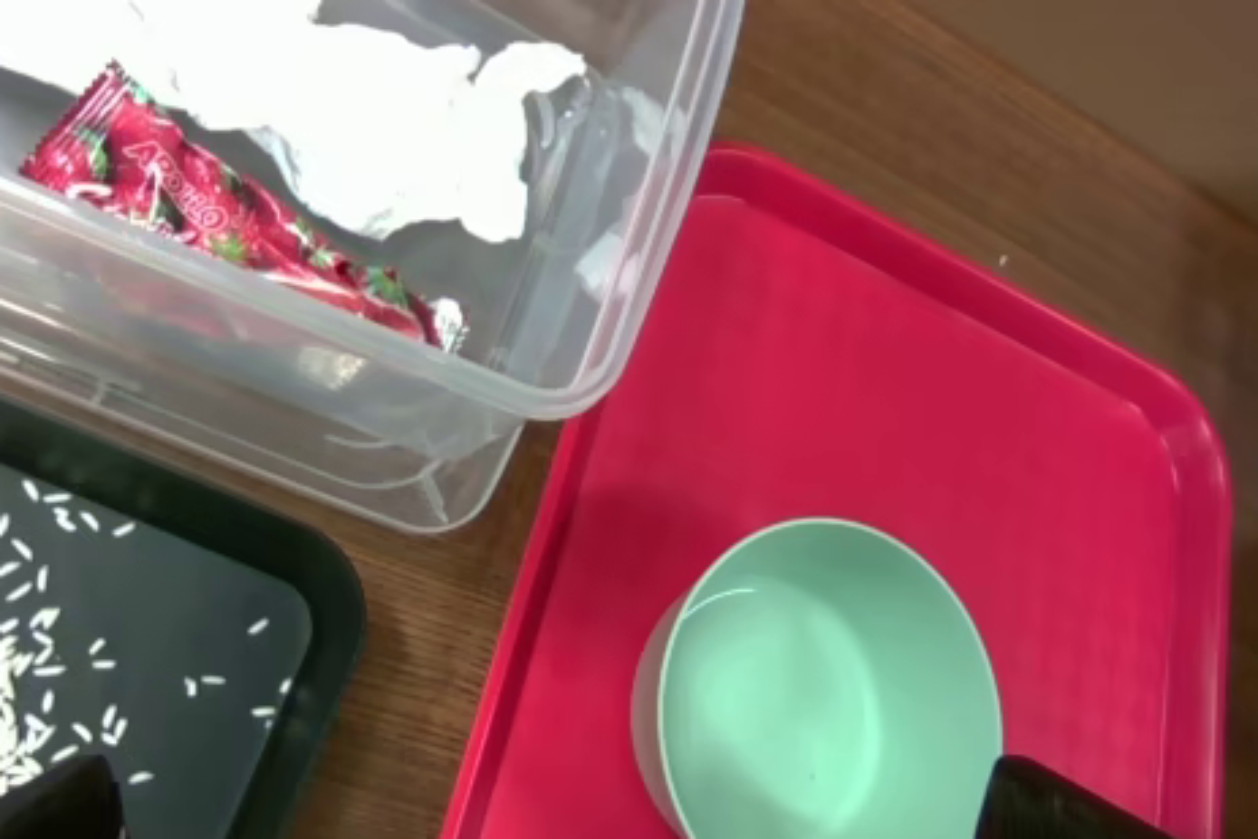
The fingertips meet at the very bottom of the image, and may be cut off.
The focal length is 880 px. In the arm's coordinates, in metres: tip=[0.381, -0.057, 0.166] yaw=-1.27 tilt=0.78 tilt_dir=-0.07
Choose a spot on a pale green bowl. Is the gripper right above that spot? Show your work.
Pale green bowl: at (819, 731)
Where the gripper would land: (352, 751)
Offset right in the image ≈ 0.157 m
Offset up in the image ≈ 0.007 m
Image right, in the arm's axes = (cos(yaw), sin(yaw)) = (cos(-1.27), sin(-1.27)) = (0.296, -0.955)
Image up, in the arm's axes = (-sin(yaw), cos(yaw)) = (0.955, 0.296)
Move = offset right · image right + offset up · image up = 0.157 · (0.296, -0.955) + 0.007 · (0.955, 0.296) = (0.053, -0.148) m
Goal = tip + move = (0.381, -0.057) + (0.053, -0.148) = (0.434, -0.205) m
Length of the move = √(0.053² + (-0.148)²) = 0.157 m
Lined up (within 0.02 m)? 0.157 ≥ 0.02, so no
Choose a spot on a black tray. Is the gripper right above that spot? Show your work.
Black tray: at (259, 566)
Where the gripper would land: (352, 751)
Offset right in the image ≈ -0.031 m
Offset up in the image ≈ 0.052 m
Image right, in the arm's axes = (cos(yaw), sin(yaw)) = (cos(-1.27), sin(-1.27)) = (0.296, -0.955)
Image up, in the arm's axes = (-sin(yaw), cos(yaw)) = (0.955, 0.296)
Move = offset right · image right + offset up · image up = -0.031 · (0.296, -0.955) + 0.052 · (0.955, 0.296) = (0.040, 0.045) m
Goal = tip + move = (0.381, -0.057) + (0.040, 0.045) = (0.421, -0.012) m
Length of the move = √(0.040² + 0.045²) = 0.060 m
Lined up (within 0.02 m)? 0.060 ≥ 0.02, so no
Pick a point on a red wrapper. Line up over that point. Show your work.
Red wrapper: at (112, 158)
Where the gripper would land: (352, 751)
Offset right in the image ≈ -0.082 m
Offset up in the image ≈ 0.164 m
Image right, in the arm's axes = (cos(yaw), sin(yaw)) = (cos(-1.27), sin(-1.27)) = (0.296, -0.955)
Image up, in the arm's axes = (-sin(yaw), cos(yaw)) = (0.955, 0.296)
Move = offset right · image right + offset up · image up = -0.082 · (0.296, -0.955) + 0.164 · (0.955, 0.296) = (0.132, 0.127) m
Goal = tip + move = (0.381, -0.057) + (0.132, 0.127) = (0.513, 0.070) m
Length of the move = √(0.132² + 0.127²) = 0.183 m
Already lined up (within 0.02 m)? 0.183 ≥ 0.02, so no
